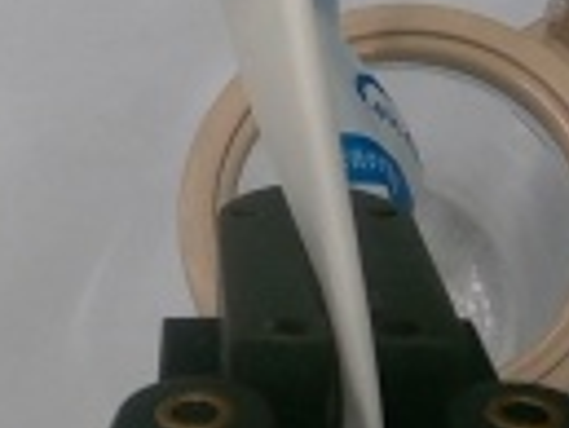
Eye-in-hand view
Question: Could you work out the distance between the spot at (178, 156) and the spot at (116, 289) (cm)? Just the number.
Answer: 4.1

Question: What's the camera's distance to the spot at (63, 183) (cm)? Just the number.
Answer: 26.8

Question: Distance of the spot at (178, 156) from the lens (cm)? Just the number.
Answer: 26.9

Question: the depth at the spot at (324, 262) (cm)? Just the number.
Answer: 9.6

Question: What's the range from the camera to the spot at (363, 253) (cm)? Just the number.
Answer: 10.9

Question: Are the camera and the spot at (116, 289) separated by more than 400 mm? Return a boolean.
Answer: False

